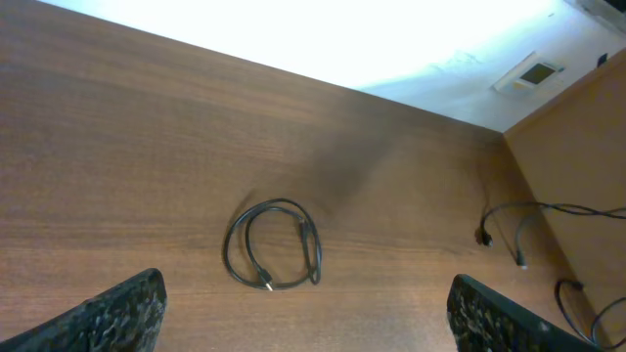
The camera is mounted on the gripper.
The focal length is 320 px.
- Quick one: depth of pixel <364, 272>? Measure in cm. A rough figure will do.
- 55cm.
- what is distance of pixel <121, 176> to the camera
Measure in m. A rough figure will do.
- 0.45m.
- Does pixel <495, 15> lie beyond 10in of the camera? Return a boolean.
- True
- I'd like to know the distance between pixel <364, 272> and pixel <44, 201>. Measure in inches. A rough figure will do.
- 19in.
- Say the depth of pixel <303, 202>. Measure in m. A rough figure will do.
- 0.57m.
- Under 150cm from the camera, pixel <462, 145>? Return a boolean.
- True
